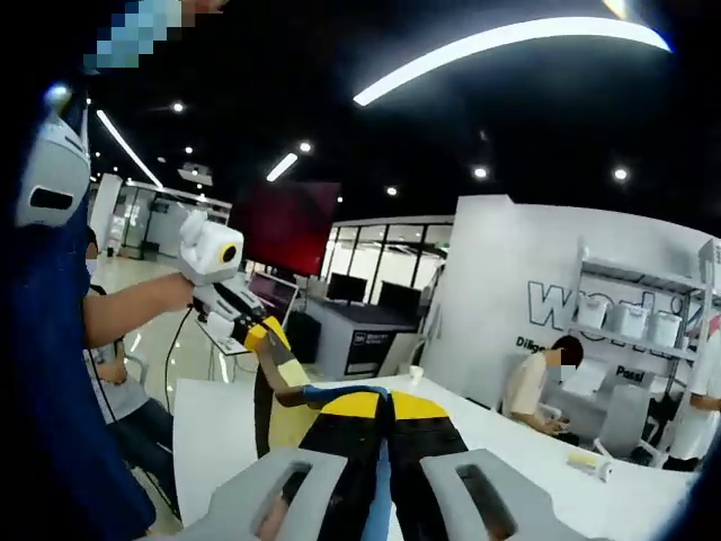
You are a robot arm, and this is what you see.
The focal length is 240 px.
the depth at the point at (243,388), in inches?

Approximately 21.2 inches

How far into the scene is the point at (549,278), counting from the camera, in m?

Approximately 2.010 metres

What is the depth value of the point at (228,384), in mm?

Approximately 518 millimetres

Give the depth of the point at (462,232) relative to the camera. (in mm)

Approximately 2784 millimetres

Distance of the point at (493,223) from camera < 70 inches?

Nope

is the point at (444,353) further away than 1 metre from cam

Yep

